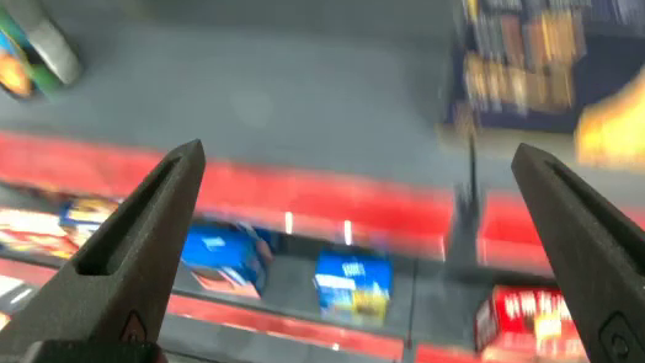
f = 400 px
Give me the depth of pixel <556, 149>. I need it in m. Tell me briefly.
Looking through the camera, pixel <556, 149> is about 0.262 m away.
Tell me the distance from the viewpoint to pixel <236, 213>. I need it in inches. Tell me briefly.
Looking through the camera, pixel <236, 213> is about 12.2 in away.
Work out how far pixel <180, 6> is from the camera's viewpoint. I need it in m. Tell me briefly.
The z-distance from the camera to pixel <180, 6> is 0.404 m.
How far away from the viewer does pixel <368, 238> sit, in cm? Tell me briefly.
Measured from the camera, pixel <368, 238> is 29.1 cm away.
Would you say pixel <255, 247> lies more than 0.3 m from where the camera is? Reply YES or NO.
YES.
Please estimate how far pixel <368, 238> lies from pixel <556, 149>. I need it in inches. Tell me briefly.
Taking depth into account, pixel <368, 238> and pixel <556, 149> are 5.5 in apart.
